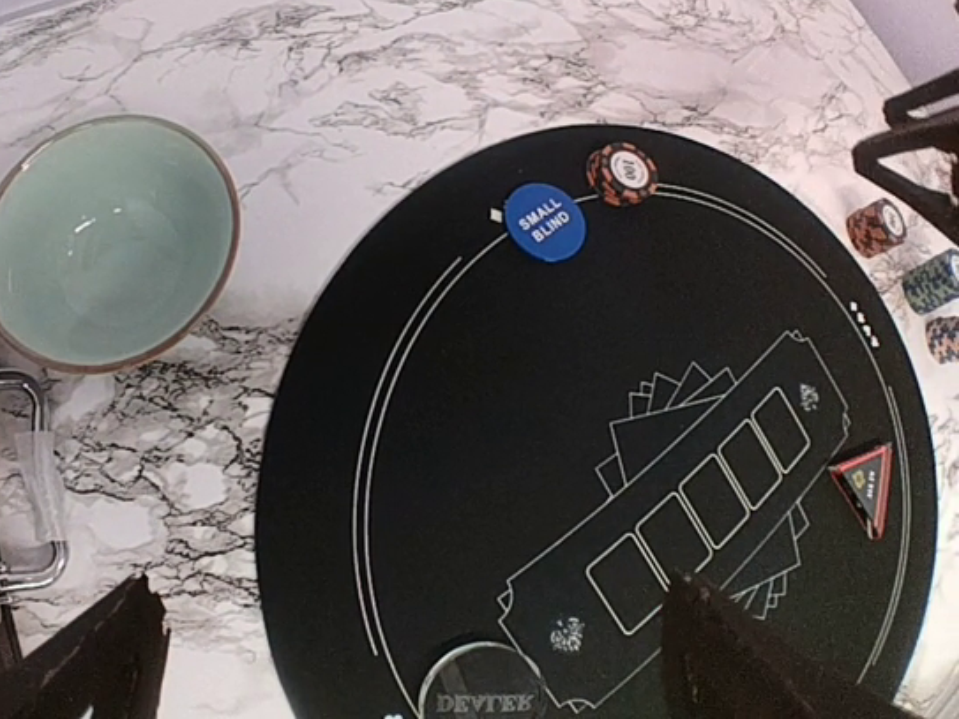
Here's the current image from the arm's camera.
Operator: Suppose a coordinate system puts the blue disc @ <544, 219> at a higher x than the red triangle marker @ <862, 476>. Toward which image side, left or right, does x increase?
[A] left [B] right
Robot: [A]
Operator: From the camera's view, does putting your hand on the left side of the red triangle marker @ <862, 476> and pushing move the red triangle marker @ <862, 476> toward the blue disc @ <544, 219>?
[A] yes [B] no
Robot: [B]
